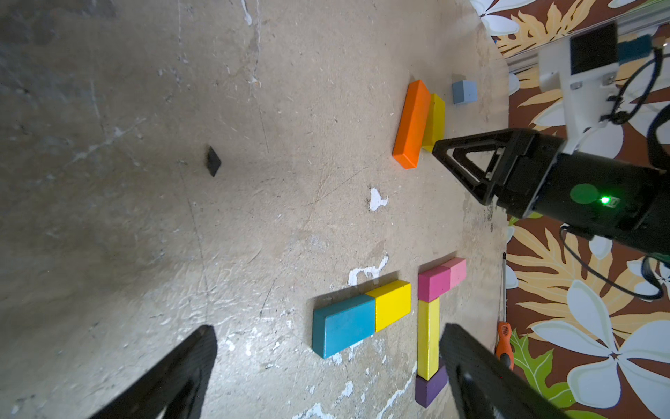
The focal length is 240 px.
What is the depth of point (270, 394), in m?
0.158
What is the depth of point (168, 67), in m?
0.117
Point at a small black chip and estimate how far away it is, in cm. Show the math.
Location: (213, 161)
Edges: (213, 149), (213, 176)
Apparent span = 176 − 149 = 27 px
Physical span ≈ 1.4 cm
Depth = focal length × physical span ÷ apparent span = 240 × 1.4 ÷ 27 = 12.4 cm
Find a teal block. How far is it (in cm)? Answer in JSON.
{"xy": [344, 324], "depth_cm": 18.3}
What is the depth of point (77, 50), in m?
0.096
